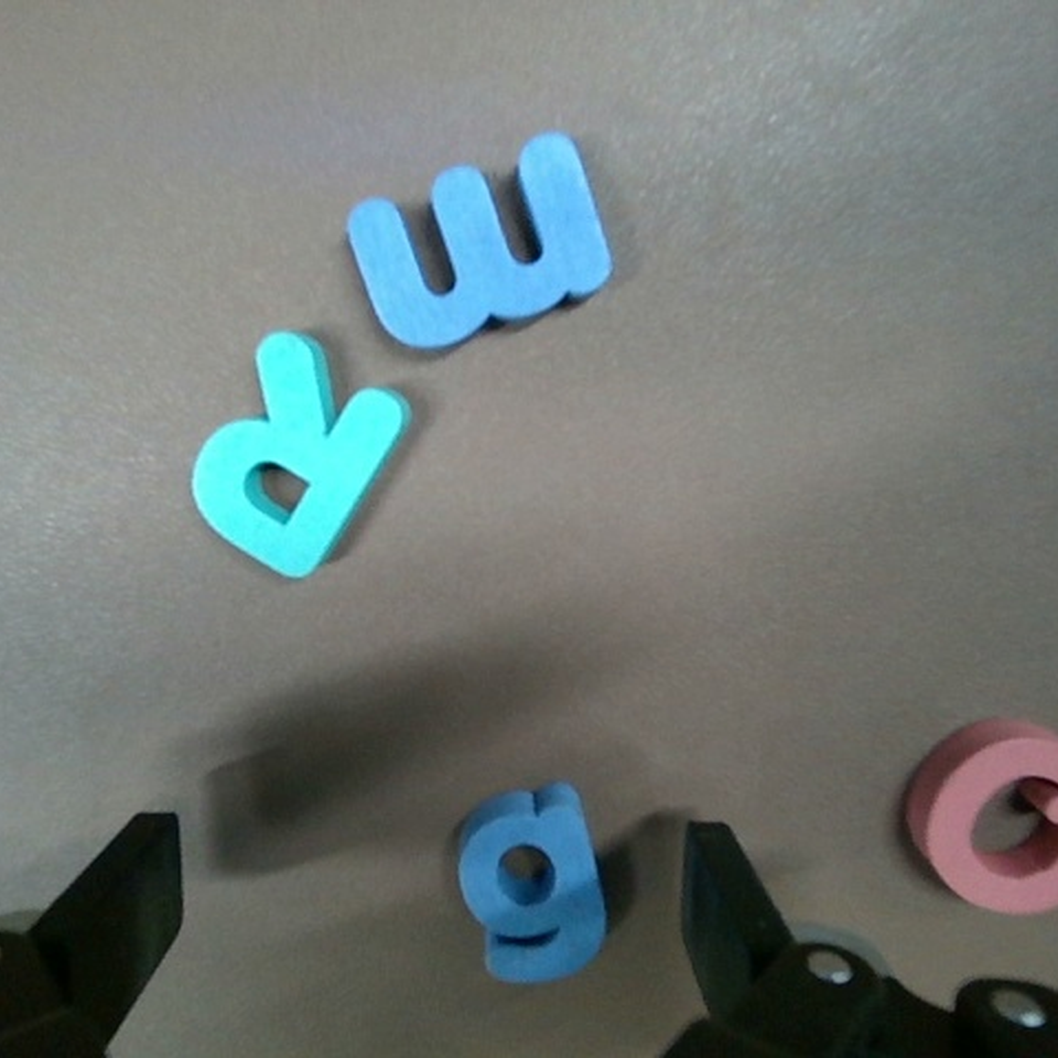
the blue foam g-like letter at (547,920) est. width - 23 millimeters.
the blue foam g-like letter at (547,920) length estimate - 34 millimeters.
